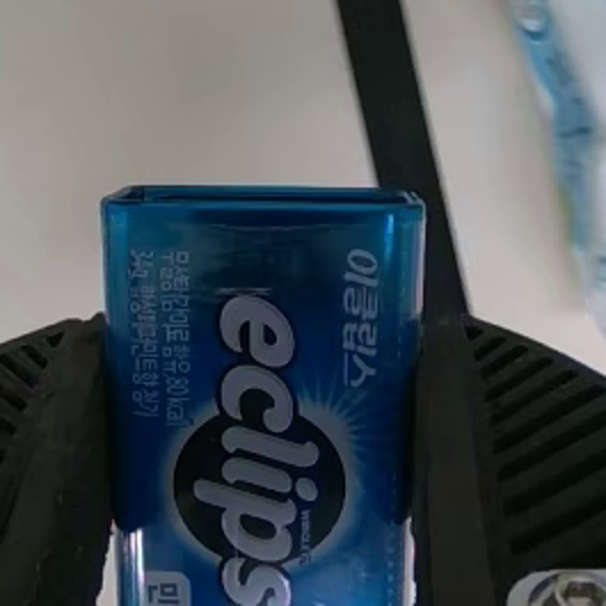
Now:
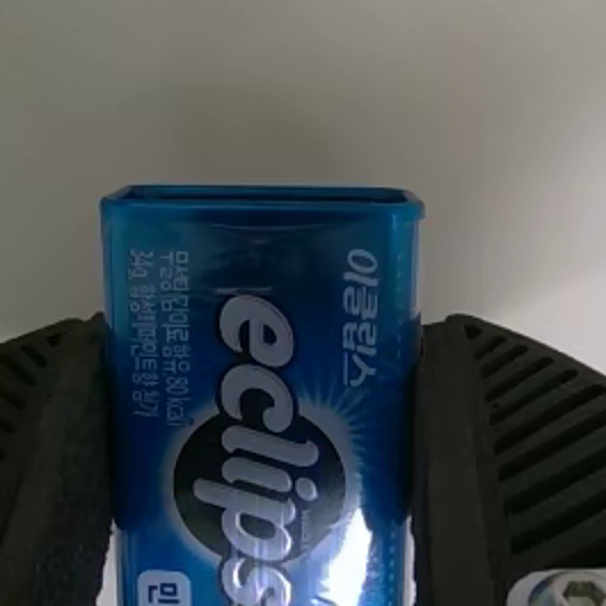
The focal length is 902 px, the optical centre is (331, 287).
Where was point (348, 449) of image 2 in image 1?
moved
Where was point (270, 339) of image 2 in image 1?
moved
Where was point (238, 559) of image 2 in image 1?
moved
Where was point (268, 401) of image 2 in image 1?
moved
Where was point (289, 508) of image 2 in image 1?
moved
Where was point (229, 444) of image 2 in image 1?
moved
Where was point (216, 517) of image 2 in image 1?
moved
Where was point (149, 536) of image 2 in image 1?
moved
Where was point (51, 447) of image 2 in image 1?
on the gripper
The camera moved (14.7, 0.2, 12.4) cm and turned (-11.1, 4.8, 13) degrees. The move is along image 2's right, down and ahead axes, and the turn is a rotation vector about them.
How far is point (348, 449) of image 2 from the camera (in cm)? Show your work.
Match in image 1: it moved, so can't triangulate
Depth by eye ≈ 10.8 cm
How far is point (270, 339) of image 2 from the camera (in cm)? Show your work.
Match in image 1: it moved, so can't triangulate
Depth by eye ≈ 10.6 cm
